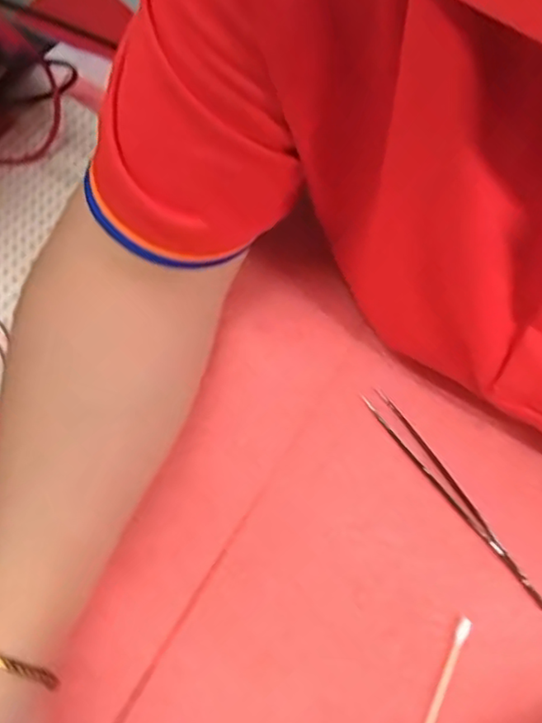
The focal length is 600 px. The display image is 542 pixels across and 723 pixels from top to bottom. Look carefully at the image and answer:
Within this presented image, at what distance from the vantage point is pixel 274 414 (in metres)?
0.32

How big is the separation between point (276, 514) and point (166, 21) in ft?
0.70

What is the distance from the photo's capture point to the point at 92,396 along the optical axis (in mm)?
271

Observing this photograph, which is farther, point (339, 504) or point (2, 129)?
point (2, 129)

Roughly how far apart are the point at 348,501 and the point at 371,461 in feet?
0.08

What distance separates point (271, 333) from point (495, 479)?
0.460ft

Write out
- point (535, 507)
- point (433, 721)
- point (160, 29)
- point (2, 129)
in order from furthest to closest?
point (2, 129) → point (535, 507) → point (433, 721) → point (160, 29)

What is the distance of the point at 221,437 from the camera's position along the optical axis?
1.031 feet

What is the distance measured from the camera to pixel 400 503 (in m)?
0.30

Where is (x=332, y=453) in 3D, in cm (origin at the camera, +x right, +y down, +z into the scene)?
(3.2, 4.8, 31.0)

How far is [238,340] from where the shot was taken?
1.089ft

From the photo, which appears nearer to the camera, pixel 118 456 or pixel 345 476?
pixel 118 456

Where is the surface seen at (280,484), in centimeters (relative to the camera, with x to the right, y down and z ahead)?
(0.5, 6.3, 30.6)

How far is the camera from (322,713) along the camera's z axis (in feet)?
0.86

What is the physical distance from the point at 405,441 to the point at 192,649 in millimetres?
148

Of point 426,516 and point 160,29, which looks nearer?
point 160,29

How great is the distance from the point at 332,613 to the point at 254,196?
19.4 cm

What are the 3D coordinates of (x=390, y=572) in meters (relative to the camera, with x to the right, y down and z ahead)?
(0.059, 0.104, 0.285)

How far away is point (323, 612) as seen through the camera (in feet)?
0.92

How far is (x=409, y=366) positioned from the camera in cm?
32.2

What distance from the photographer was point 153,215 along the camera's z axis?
10.26 inches

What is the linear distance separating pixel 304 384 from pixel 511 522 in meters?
0.13

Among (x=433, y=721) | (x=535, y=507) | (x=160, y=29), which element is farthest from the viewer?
(x=535, y=507)
